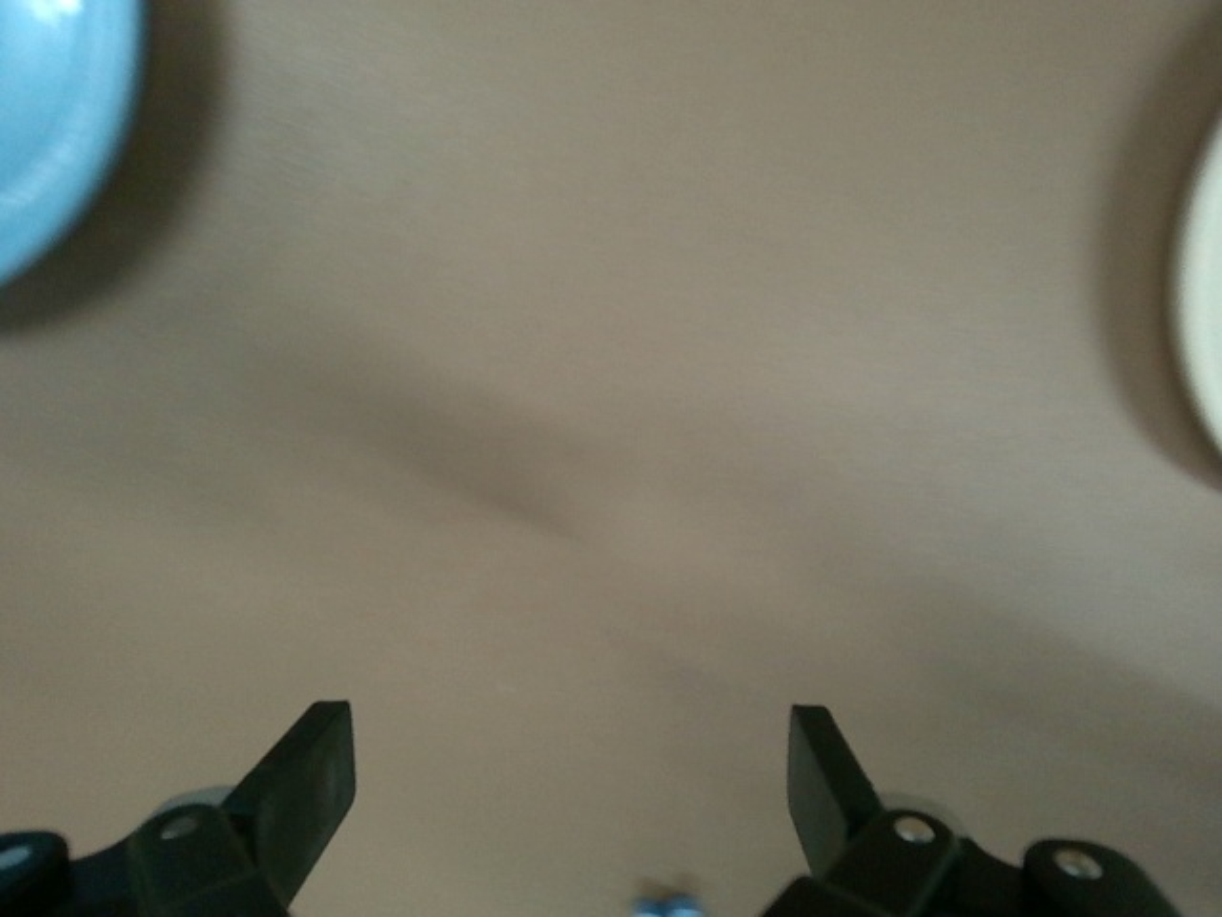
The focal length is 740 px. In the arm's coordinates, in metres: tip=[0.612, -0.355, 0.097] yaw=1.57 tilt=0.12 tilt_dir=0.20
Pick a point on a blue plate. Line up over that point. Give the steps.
Blue plate: at (69, 52)
Where the gripper would land: (581, 581)
Error right in the picture ≈ -0.145 m
Error up in the picture ≈ 0.173 m
Picture right, in the arm's axes = (cos(yaw), sin(yaw)) = (cos(1.57), sin(1.57)) = (0.001, 1.000)
Picture up, in the arm's axes = (-sin(yaw), cos(yaw)) = (-1.000, 0.001)
Move = error right × picture right + error up × picture up = -0.145 × (0.001, 1.000) + 0.173 × (-1.000, 0.001) = (-0.173, -0.145) m
Goal = tip + move = (0.612, -0.355) + (-0.173, -0.145) = (0.439, -0.500) m
Length of the move = √((-0.173)² + (-0.145)²) = 0.226 m
Lined up to begin with (within 0.02 m)? 0.226 ≥ 0.02, so no
